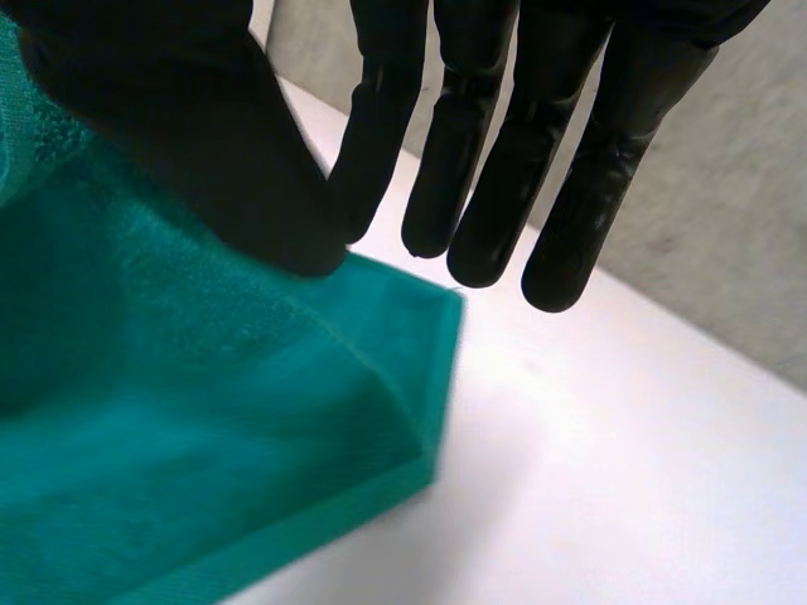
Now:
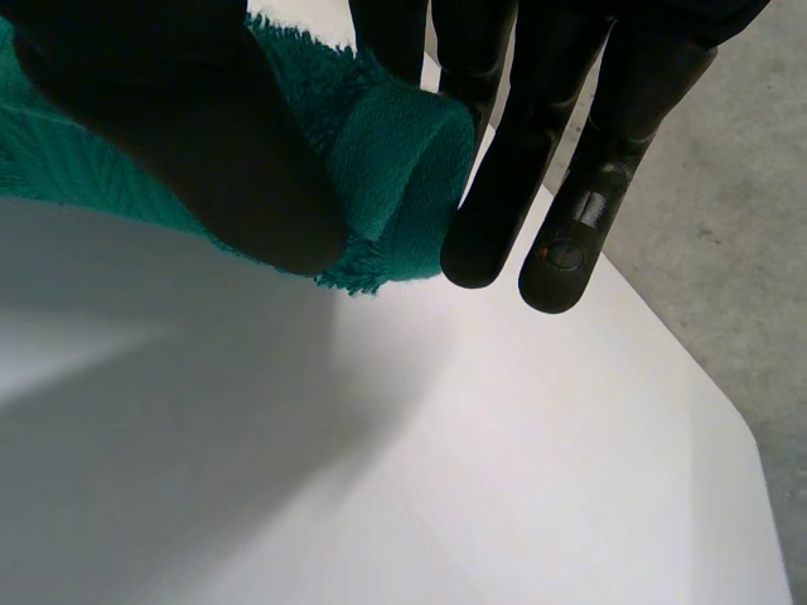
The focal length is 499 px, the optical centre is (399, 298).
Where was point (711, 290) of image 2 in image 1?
out of view
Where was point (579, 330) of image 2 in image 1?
[754, 471]
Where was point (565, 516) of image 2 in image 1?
out of view
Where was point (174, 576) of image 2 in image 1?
out of view
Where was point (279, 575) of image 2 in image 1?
out of view
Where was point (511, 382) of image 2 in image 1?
[711, 572]
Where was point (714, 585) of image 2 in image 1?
out of view
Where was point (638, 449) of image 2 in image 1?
out of view
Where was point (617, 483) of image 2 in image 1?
out of view
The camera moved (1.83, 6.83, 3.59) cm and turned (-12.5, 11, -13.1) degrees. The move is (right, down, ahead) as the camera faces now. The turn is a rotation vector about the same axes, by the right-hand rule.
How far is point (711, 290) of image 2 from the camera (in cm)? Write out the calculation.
In image 1: out of view, so can't triangulate
Depth ≈ 61.3 cm
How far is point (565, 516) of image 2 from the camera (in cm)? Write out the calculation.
In image 1: out of view, so can't triangulate
Depth ≈ 26.1 cm
